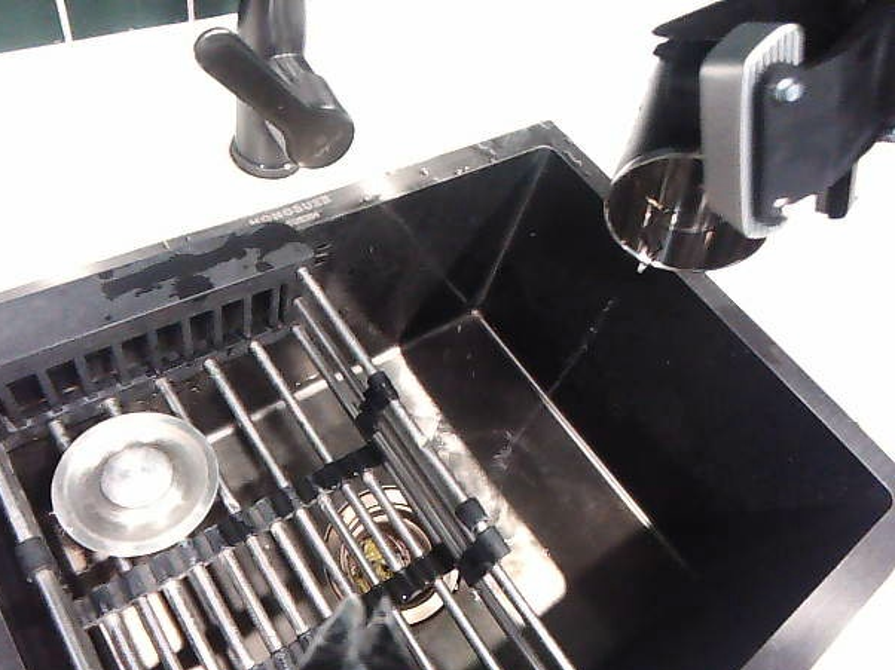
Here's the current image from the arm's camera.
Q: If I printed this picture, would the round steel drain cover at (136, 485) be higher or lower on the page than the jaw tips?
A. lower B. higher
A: B
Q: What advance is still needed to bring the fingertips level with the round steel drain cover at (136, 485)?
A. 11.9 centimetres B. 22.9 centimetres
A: B
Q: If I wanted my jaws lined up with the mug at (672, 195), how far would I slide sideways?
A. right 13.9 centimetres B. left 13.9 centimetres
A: A
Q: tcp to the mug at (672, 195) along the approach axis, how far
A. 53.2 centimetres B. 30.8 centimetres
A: B
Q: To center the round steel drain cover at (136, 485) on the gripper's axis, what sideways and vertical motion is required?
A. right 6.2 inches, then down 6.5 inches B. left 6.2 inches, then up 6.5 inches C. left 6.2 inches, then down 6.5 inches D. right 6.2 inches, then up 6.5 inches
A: C
